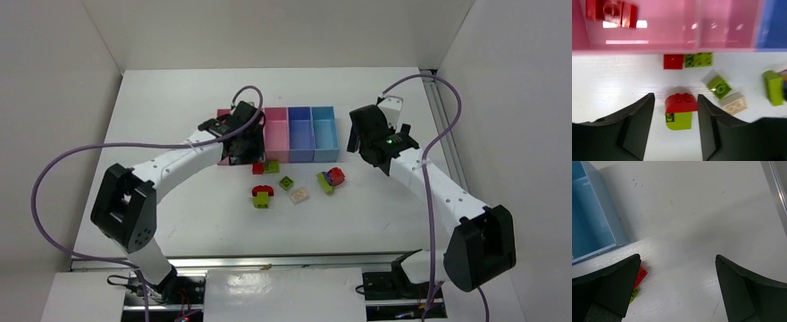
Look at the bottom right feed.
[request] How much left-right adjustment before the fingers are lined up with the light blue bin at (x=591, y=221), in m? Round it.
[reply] 0.18 m left
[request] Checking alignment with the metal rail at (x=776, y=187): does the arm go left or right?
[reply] Right
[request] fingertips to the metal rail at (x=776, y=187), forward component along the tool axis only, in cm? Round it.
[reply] Around 24 cm
